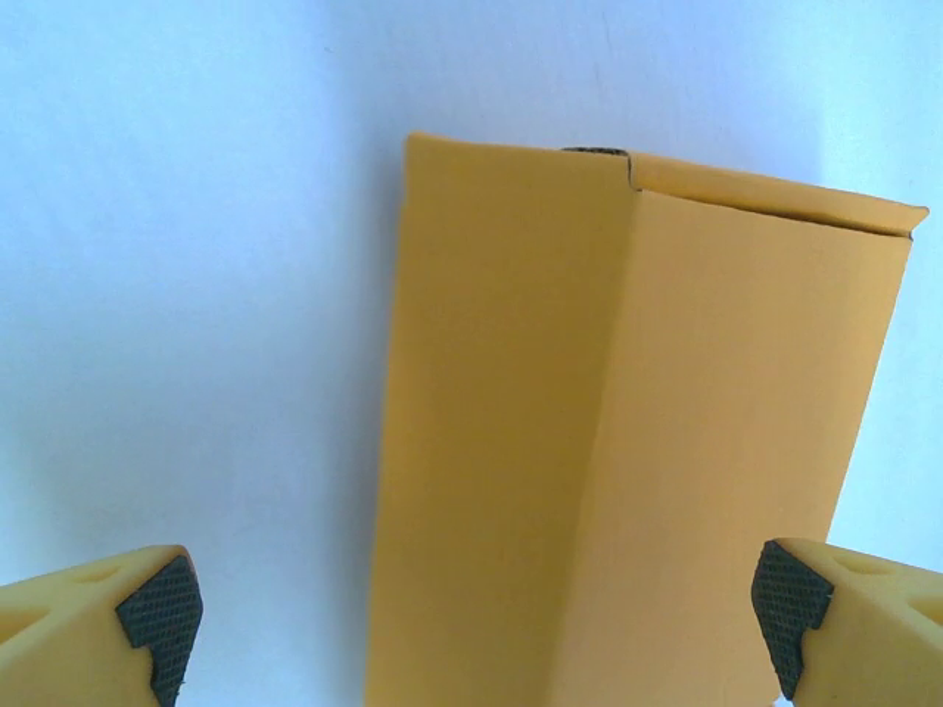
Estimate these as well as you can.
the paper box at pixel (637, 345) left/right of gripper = right
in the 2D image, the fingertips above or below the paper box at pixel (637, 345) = below
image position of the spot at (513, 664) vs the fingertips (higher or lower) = lower
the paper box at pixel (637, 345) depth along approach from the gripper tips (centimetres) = 1.0
